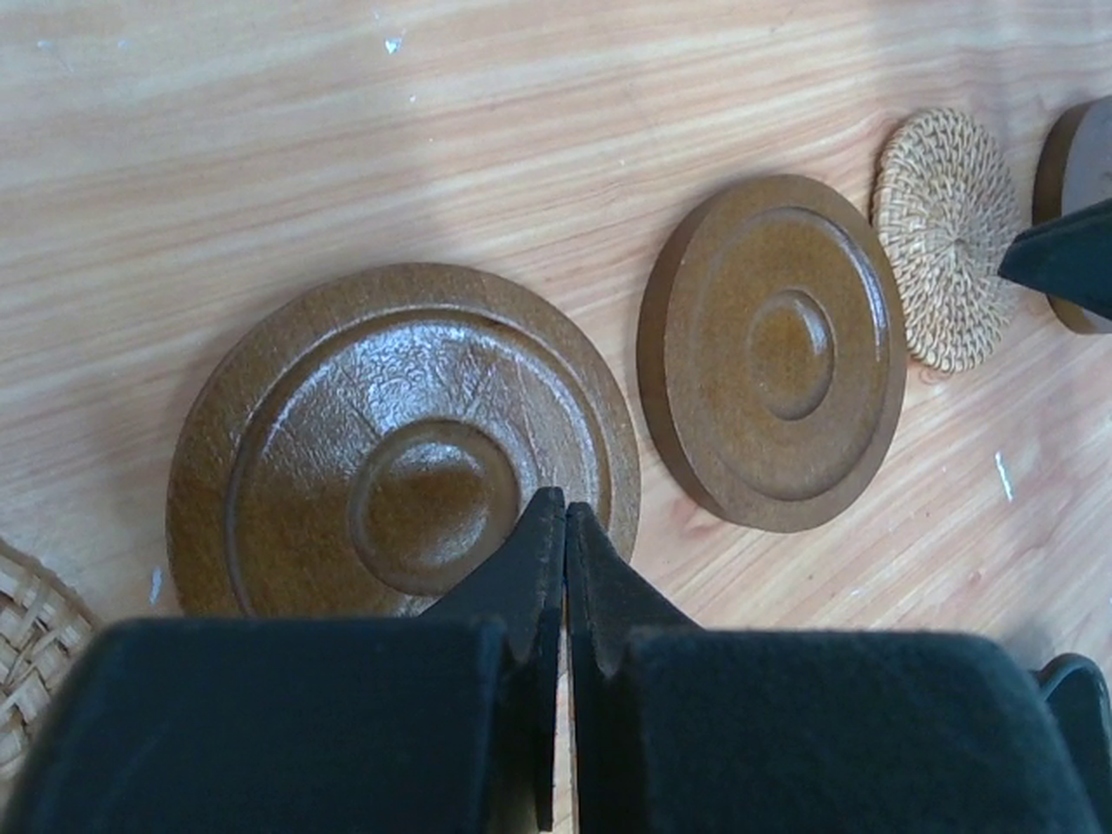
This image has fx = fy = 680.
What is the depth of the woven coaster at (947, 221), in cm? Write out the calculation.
Actual span: about 9.9 cm
Edges: (919, 115), (986, 357)
Apparent span = sqrt((986 - 919)^2 + (357 - 115)^2) = 251 px
Distance from the camera = focal length * actual span / apparent span = 680 * 9.9 / 251 = 26.8 cm
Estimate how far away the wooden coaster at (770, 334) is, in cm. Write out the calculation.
Actual span: about 10.5 cm
Edges: (771, 178), (771, 529)
Apparent span = 529 - 178 = 351 px
Distance from the camera = focal length * actual span / apparent span = 680 * 10.5 / 351 = 20.3 cm
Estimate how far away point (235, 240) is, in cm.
13.7
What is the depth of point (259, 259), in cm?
14.0
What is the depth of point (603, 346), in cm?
18.5
